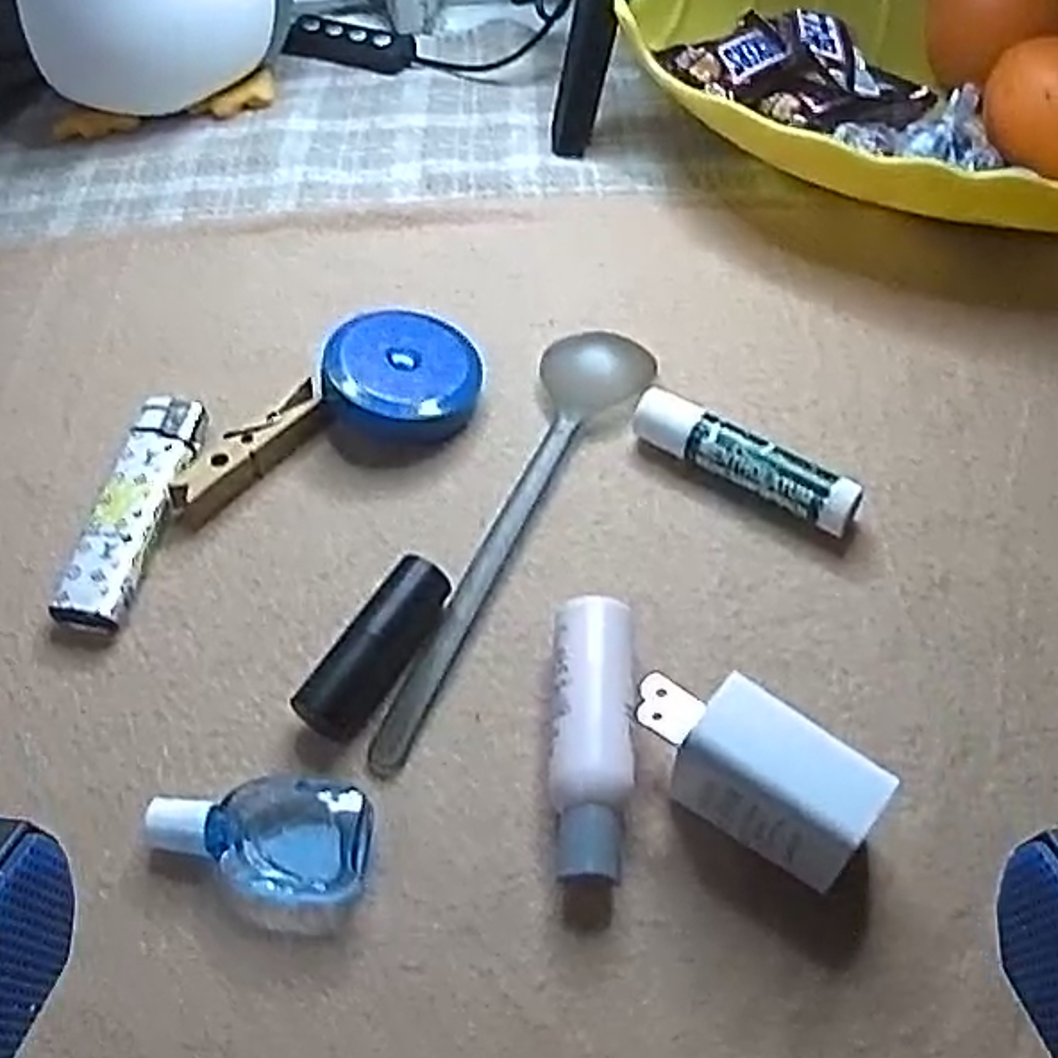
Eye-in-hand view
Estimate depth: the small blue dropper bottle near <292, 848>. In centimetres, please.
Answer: It's roughly 25.2 cm from the lens.
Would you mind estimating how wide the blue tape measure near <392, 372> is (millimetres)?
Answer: 49 mm, roughly.
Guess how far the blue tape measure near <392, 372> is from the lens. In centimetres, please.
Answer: Estimated at 33.0 cm.
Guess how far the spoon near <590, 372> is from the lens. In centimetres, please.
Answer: I'd estimate 34.4 cm.
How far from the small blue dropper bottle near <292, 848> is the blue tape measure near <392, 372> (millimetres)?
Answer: About 146 mm apart.
